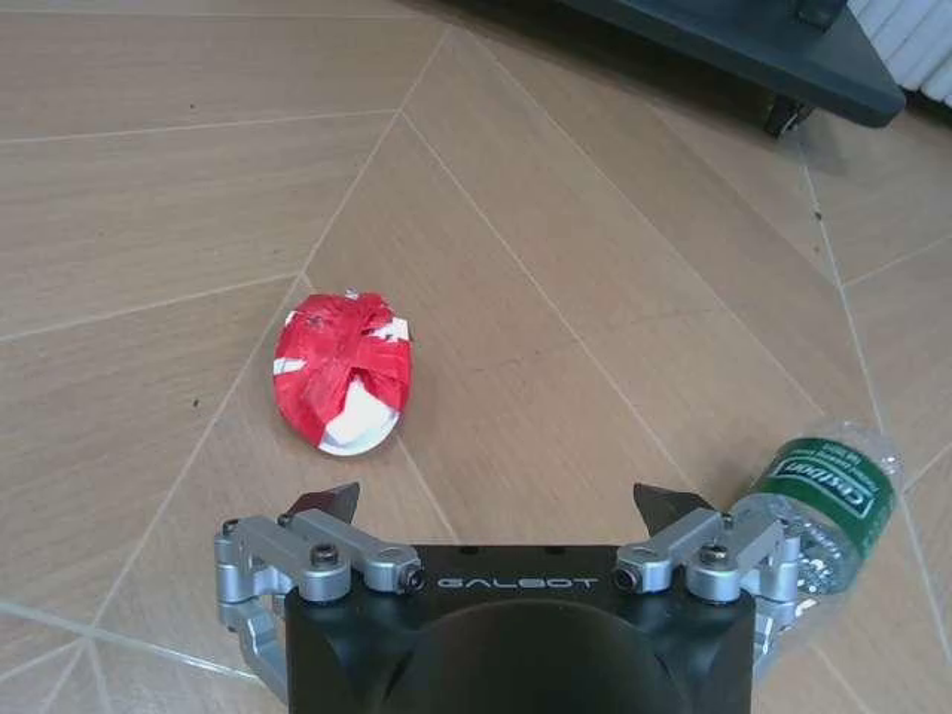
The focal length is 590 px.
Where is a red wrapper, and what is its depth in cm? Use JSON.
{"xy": [344, 371], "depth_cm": 27.1}
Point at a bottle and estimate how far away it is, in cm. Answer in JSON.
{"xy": [821, 499], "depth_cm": 27.9}
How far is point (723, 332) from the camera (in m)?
0.423
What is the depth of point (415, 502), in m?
0.279
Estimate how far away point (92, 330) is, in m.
0.281
